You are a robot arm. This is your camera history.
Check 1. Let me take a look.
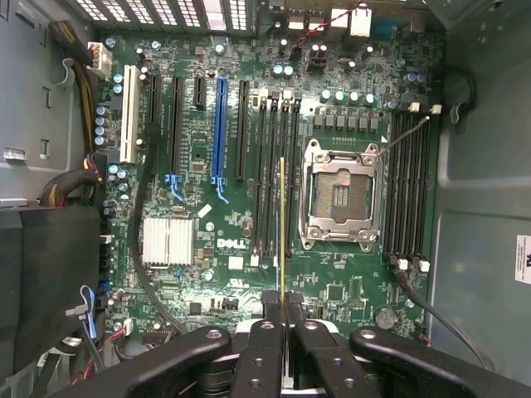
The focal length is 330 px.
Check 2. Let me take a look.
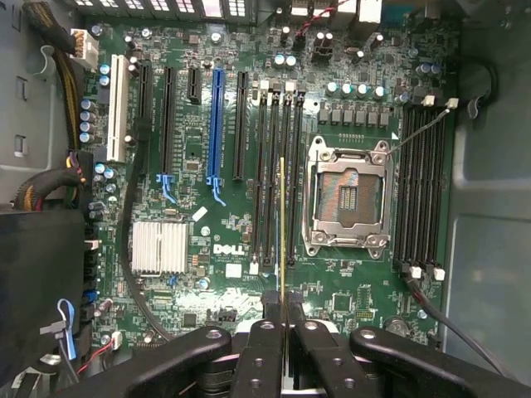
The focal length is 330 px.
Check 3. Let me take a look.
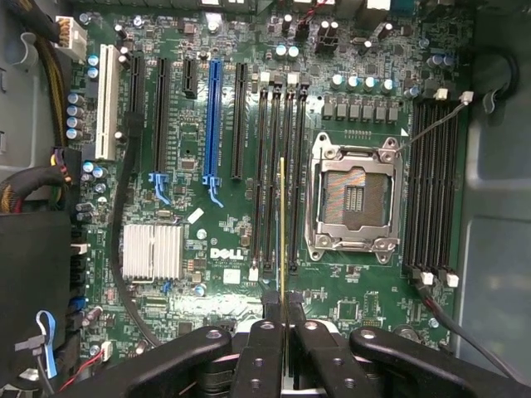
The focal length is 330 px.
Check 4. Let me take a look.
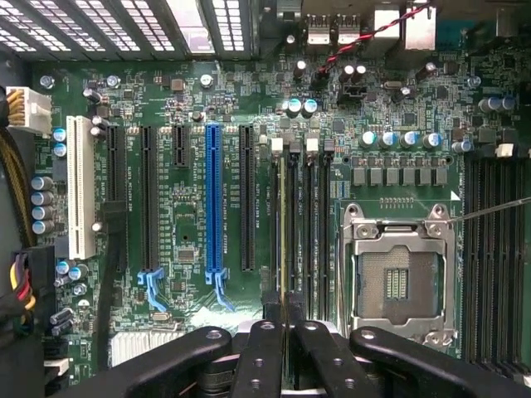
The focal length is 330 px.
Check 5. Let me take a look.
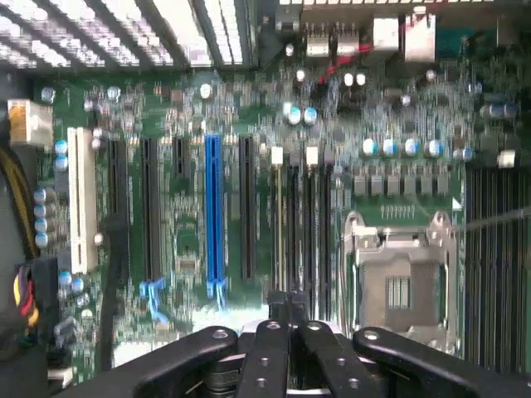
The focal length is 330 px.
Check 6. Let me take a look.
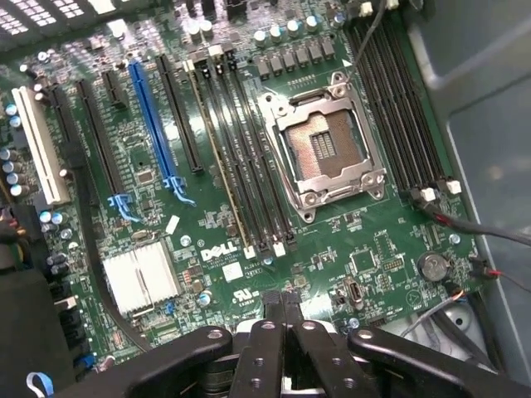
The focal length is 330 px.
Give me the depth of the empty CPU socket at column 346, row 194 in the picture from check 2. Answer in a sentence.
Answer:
The empty CPU socket at column 346, row 194 in the picture from check 2 appears at a camera distance of 28 centimeters.
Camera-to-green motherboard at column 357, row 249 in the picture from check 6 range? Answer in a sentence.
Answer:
Seen from the camera, the green motherboard at column 357, row 249 in the picture from check 6 lies at a depth of 25 centimeters.
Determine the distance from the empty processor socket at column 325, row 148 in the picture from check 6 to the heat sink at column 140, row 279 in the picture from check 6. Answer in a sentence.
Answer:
Measured in 3D, the distance from the empty processor socket at column 325, row 148 in the picture from check 6 to the heat sink at column 140, row 279 in the picture from check 6 is 17 centimeters.
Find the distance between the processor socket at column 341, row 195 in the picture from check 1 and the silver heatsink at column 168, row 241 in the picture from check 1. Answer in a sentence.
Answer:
The actual distance between the processor socket at column 341, row 195 in the picture from check 1 and the silver heatsink at column 168, row 241 in the picture from check 1 is close to 17 centimeters.
